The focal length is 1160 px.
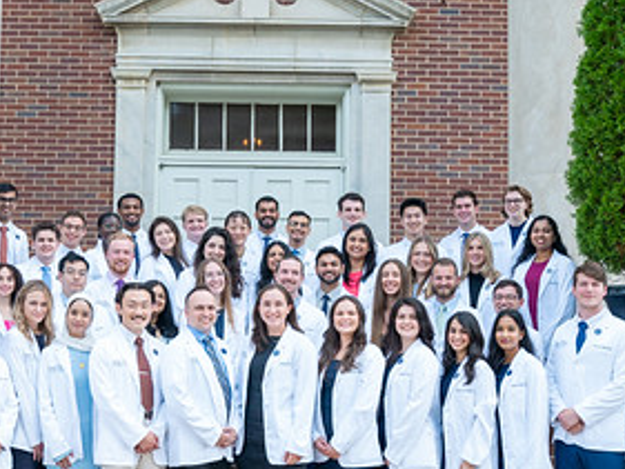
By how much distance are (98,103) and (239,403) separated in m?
5.79

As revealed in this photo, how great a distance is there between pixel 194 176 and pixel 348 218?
3.63 meters

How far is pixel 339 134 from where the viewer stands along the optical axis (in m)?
12.1

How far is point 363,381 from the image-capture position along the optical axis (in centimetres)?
648

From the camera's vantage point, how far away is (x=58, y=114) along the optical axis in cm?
1165

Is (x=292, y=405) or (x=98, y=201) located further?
(x=98, y=201)

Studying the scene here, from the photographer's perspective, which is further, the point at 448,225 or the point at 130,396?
the point at 448,225

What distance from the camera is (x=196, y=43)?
463 inches

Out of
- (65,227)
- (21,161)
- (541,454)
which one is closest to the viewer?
(541,454)

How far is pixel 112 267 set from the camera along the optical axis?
7801mm

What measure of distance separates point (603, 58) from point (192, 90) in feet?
16.2

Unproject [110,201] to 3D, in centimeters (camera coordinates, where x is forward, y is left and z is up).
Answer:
(1161, 204, 34)

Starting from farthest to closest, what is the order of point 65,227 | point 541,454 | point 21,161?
point 21,161 > point 65,227 > point 541,454

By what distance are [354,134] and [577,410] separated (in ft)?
19.4

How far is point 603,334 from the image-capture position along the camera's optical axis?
6514 millimetres

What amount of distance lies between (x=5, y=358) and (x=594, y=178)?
164 inches

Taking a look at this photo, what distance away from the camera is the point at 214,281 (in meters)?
7.18

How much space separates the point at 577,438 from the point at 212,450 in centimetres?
203

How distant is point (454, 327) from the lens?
6.62 meters

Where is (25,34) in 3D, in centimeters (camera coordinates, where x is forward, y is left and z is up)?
(1175, 293, 204)

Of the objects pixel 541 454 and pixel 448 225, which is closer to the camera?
pixel 541 454

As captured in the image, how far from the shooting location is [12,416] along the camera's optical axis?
20.8 ft

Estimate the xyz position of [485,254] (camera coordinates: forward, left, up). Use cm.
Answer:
(790, -116, -14)
